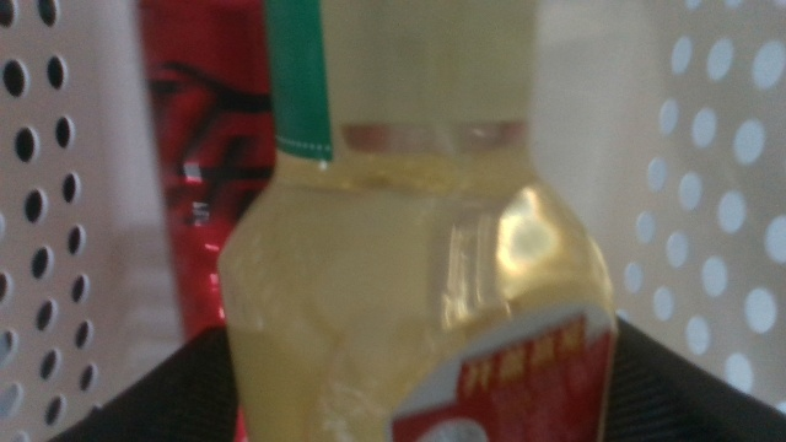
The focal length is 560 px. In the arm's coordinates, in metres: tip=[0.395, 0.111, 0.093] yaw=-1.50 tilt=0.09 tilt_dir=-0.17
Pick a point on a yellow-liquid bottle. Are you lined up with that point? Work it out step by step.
Yellow-liquid bottle: at (418, 247)
Going straight down, the gripper lands at: (411, 365)
Offset right in the picture ≈ 0.004 m
Offset up in the picture ≈ 0.013 m
Picture right, in the arm's axes = (cos(yaw), sin(yaw)) = (cos(-1.50), sin(-1.50)) = (0.071, -0.997)
Picture up, in the arm's axes = (-sin(yaw), cos(yaw)) = (0.997, 0.071)
Move = offset right × picture right + offset up × picture up = 0.004 × (0.071, -0.997) + 0.013 × (0.997, 0.071) = (0.013, -0.003) m
Goal = tip + move = (0.395, 0.111) + (0.013, -0.003) = (0.408, 0.108) m
Distance to move = √(0.013² + (-0.003)²) = 0.013 m
Lined up (within 0.02 m)? 0.013 < 0.02, so yes
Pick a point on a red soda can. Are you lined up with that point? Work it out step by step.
Red soda can: at (203, 147)
Going straight down, the gripper lands at: (411, 365)
Offset right in the picture ≈ -0.068 m
Offset up in the picture ≈ 0.036 m
Picture right, in the arm's axes = (cos(yaw), sin(yaw)) = (cos(-1.50), sin(-1.50)) = (0.071, -0.997)
Picture up, in the arm's axes = (-sin(yaw), cos(yaw)) = (0.997, 0.071)
Move = offset right × picture right + offset up × picture up = -0.068 × (0.071, -0.997) + 0.036 × (0.997, 0.071) = (0.031, 0.070) m
Goal = tip + move = (0.395, 0.111) + (0.031, 0.070) = (0.426, 0.181) m
Distance to move = √(0.031² + 0.070²) = 0.077 m
Lined up (within 0.02 m)? 0.077 ≥ 0.02, so no
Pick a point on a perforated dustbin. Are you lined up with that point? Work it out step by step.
Perforated dustbin: at (725, 161)
Going straight down, the gripper lands at: (411, 365)
Offset right in the picture ≈ 0.110 m
Offset up in the picture ≈ 0.027 m
Picture right, in the arm's axes = (cos(yaw), sin(yaw)) = (cos(-1.50), sin(-1.50)) = (0.071, -0.997)
Picture up, in the arm's axes = (-sin(yaw), cos(yaw)) = (0.997, 0.071)
Move = offset right × picture right + offset up × picture up = 0.110 × (0.071, -0.997) + 0.027 × (0.997, 0.071) = (0.035, -0.108) m
Goal = tip + move = (0.395, 0.111) + (0.035, -0.108) = (0.430, 0.003) m
Distance to move = √(0.035² + (-0.108)²) = 0.114 m
Lined up (within 0.02 m)? 0.114 ≥ 0.02, so no
